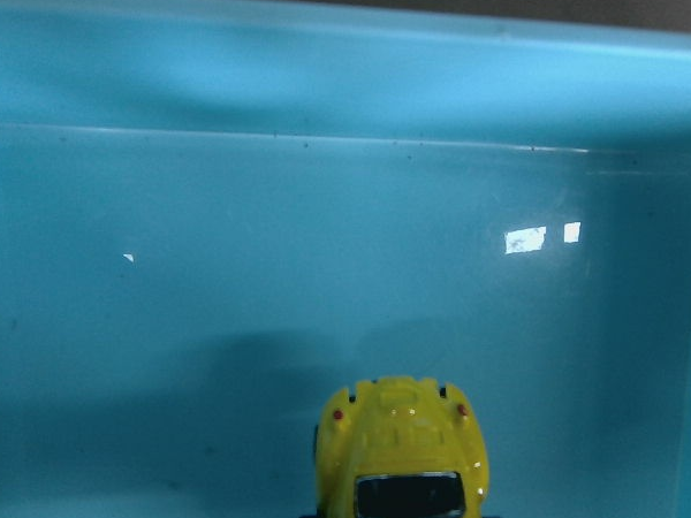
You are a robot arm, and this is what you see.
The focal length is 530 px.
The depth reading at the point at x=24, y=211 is 18.1 centimeters.
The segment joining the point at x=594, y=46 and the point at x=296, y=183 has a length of 11.4 centimeters.
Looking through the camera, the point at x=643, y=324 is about 21.5 centimeters away.
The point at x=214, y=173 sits 18.7 centimeters from the camera.
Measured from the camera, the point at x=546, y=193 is 20.4 centimeters away.
